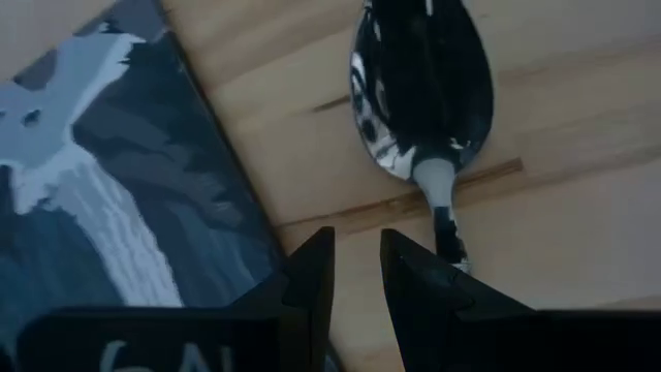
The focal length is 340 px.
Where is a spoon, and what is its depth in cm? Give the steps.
Location: (423, 88)
Endpoints: (360, 135), (488, 135)
Size in the image = 488 - 360 = 128 px
True size ≈ 3.6 cm
Depth = focal length × true size / size in the image = 340 × 3.6 / 128 = 9.6 cm
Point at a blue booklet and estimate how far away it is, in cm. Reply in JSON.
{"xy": [93, 207], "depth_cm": 13.6}
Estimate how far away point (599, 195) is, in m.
0.10
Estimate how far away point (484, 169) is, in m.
0.10
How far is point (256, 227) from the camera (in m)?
0.12
